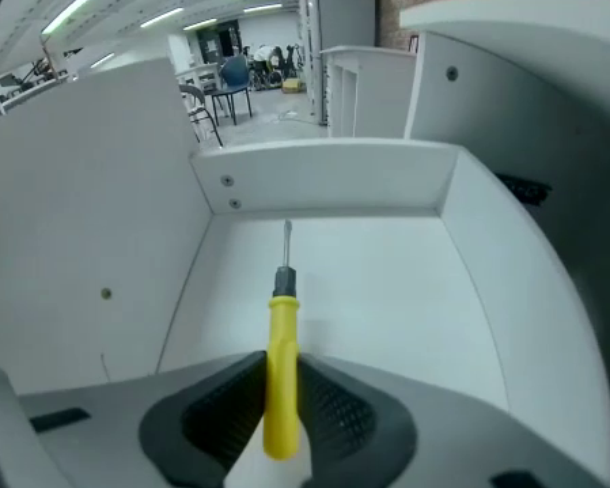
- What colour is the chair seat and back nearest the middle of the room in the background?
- The chair is blue.
- If I'm looking through this camera, how far away is the screwdriver at (281, 359)?
- That's 4.0 inches.
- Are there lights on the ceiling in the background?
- Yes, there are.
- How much more depth does the spot at pixel (382, 186) have than the spot at pixel (167, 106)?
- My estimate is 2.7 inches.
- Depth reading at the spot at pixel (177, 212)?
- It's roughly 7.0 inches from the lens.
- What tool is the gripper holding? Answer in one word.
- Screwdriver
